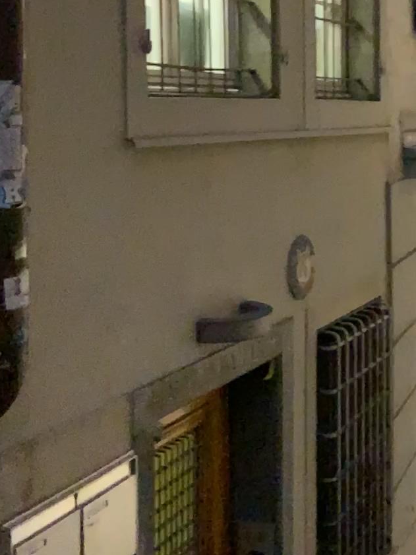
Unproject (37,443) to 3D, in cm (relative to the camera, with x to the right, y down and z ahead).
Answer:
(-47, 45, 302)

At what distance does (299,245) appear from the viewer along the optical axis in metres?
4.60

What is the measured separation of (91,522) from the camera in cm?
326

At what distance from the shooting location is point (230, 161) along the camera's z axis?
3.99 meters

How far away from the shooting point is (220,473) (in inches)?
177

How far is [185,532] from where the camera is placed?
14.0 ft

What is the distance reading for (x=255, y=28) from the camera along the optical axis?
14.1 ft

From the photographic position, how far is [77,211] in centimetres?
311

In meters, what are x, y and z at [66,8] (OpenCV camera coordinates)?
(-0.41, -0.77, 2.99)

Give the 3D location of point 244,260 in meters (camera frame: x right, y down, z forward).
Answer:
(0.15, -0.07, 4.14)

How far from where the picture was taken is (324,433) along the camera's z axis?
5.02 m

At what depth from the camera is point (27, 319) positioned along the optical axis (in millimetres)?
2959
